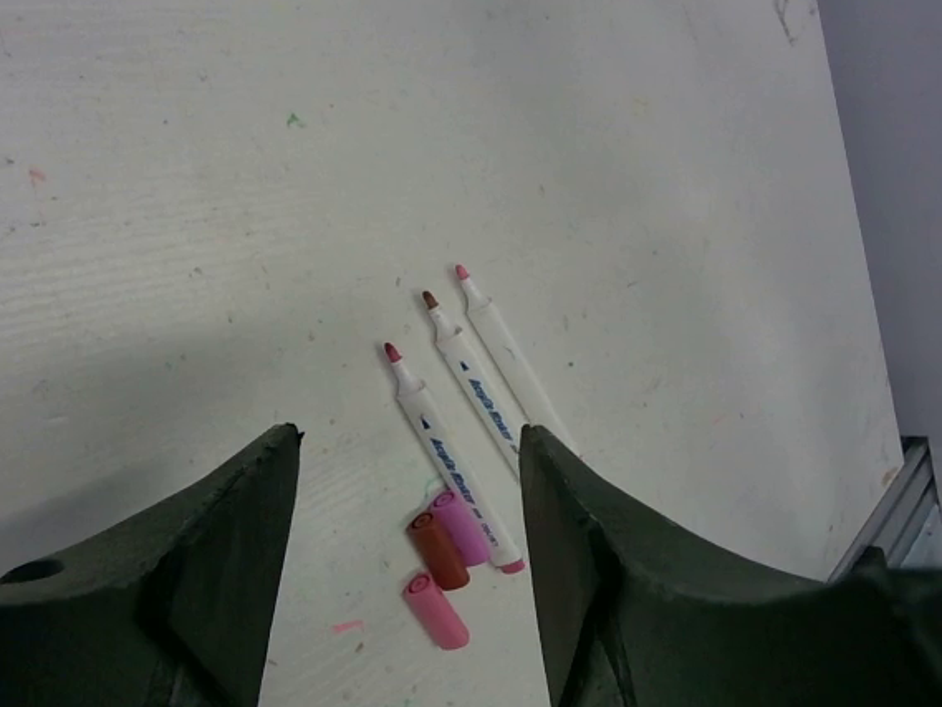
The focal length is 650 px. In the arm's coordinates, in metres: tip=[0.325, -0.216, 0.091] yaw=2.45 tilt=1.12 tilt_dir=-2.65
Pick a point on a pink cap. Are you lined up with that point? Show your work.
Pink cap: at (422, 595)
Where the gripper would land, going straight down: (269, 429)
Offset right in the image ~ 0.060 m
Offset up in the image ~ -0.062 m
Image right, in the arm's axes = (cos(yaw), sin(yaw)) = (cos(2.45), sin(2.45)) = (-0.770, 0.638)
Image up, in the arm's axes = (-sin(yaw), cos(yaw)) = (-0.638, -0.770)
Move = offset right * image right + offset up * image up = 0.060 * (-0.770, 0.638) + (-0.062) * (-0.638, -0.770) = (-0.007, 0.086) m
Target = tip + move = (0.325, -0.216) + (-0.007, 0.086) = (0.318, -0.130) m
Distance to move = sqrt((-0.007)**2 + 0.086**2) = 0.086 m
Lined up (within 0.02 m)? 0.086 >= 0.02, so no
